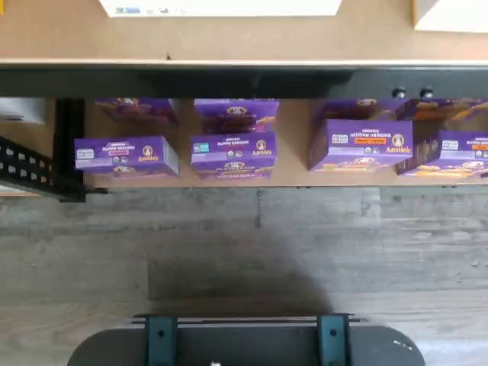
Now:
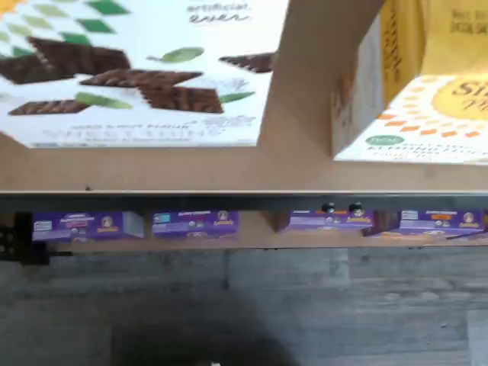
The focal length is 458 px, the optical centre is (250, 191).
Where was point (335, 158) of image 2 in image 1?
[417, 27]
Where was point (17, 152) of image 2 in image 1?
[98, 21]
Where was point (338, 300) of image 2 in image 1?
[369, 239]
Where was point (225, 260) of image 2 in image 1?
[257, 199]
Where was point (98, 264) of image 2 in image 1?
[133, 202]
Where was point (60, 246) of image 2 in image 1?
[97, 183]
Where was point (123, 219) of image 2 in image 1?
[163, 149]
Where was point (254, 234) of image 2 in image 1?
[287, 172]
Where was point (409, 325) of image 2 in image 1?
[440, 264]
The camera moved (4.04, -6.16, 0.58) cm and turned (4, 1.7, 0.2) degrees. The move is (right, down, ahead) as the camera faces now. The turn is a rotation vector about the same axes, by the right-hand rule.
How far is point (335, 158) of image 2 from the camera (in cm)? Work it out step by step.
In image 1: (417, 27)
Lens distortion: small
Without the rotation = (417, 27) rotated by (-4, -1.7, -0.2) degrees = (398, 63)
Shift in y = 63 - 158 = -95 px
Pixels from centre = 63 - 191 = -128 px
Depth = (focal length * move down - pixels from centre * move ahead) / shift = (458 * (-6.16) - (-128) * 0.58) / (-95) = (-2821.28 - (-74.24)) / (-95) = -2747.04 / (-95) = 28.9 cm
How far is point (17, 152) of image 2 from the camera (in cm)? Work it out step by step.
In image 1: (98, 21)
Lens distortion: small
Without the rotation = (98, 21) rotated by (-4, -1.7, -0.2) degrees = (86, 56)
Shift in y = 56 - 152 = -96 px
Pixels from centre = 56 - 191 = -135 px
Depth = (focal length * move down - pixels from centre * move ahead) / shift = (458 * (-6.16) - (-135) * 0.58) / (-96) = (-2821.28 - (-78.3)) / (-96) = -2742.98 / (-96) = 28.6 cm
